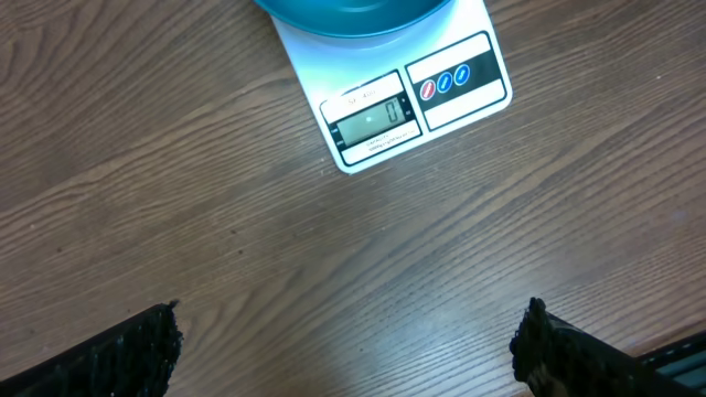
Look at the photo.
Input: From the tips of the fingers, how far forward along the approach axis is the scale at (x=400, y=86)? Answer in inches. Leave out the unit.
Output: 8.7
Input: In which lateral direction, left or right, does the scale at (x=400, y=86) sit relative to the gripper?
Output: right
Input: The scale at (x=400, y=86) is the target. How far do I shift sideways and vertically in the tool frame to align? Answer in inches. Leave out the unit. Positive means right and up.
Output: [1.5, 1.1]
